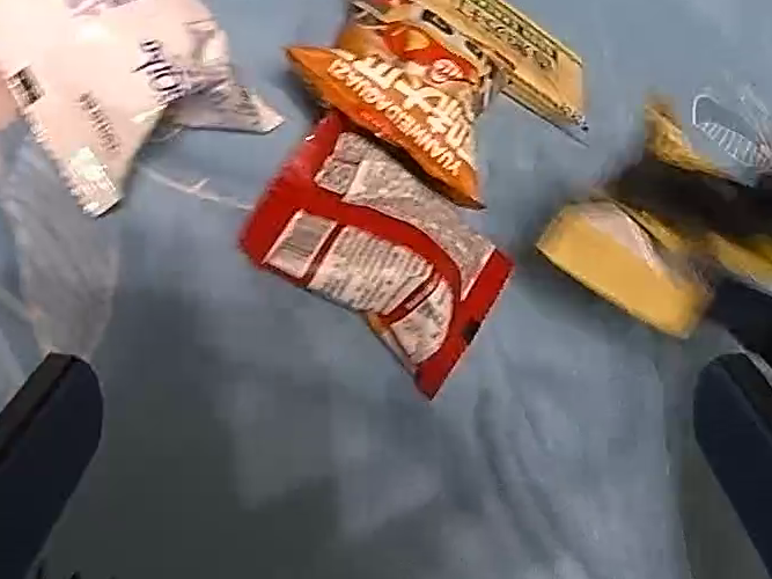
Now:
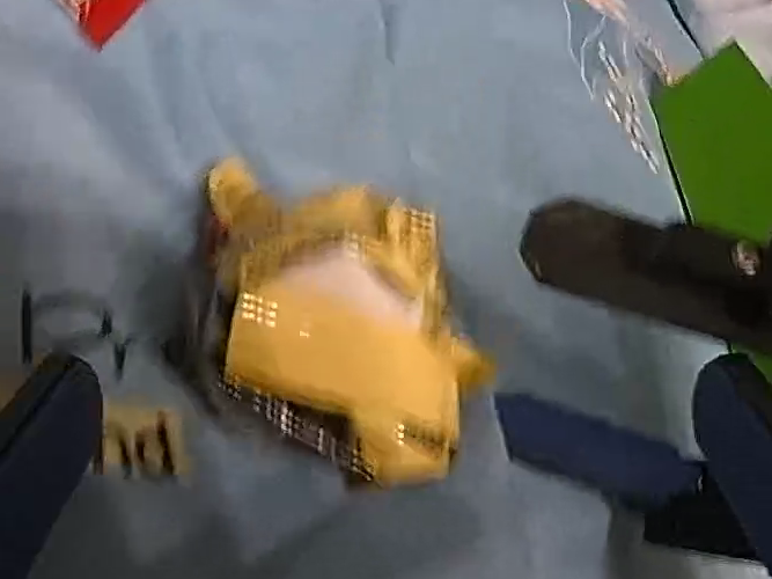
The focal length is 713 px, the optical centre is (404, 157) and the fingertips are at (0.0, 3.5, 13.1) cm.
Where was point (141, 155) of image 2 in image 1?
[469, 503]
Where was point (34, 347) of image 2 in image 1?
out of view
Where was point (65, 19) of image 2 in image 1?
[402, 372]
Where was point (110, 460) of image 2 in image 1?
out of view
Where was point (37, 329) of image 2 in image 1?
out of view
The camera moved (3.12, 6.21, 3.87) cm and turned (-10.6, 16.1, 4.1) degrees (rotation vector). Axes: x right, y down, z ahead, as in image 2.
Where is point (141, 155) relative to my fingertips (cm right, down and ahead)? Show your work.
In image 1: (469, 503)
Lens distortion: too large to triangulate
Depth by eye ≈ 15.7 cm
Right of the camera ≈ -6.1 cm
Down from the camera ≈ 0.0 cm
Offset = (right, down, depth) - fingertips = (-6.1, 0.0, 15.7) - (0.0, 3.5, 13.1) = (-6.1, -3.5, 2.6) cm
Is that point where the fingertips would close? no
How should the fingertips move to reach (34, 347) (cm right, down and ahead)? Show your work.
In image 1: out of view, so can't triangulate
Depth by eye ≈ 11.4 cm
Right of the camera ≈ -6.7 cm
Down from the camera ≈ 3.5 cm
Offset = (right, down, depth) - fingertips = (-6.7, 3.5, 11.4) - (0.0, 3.5, 13.1) = (-6.7, 0.0, -1.7) cm
Is that point where the fingertips would close? no
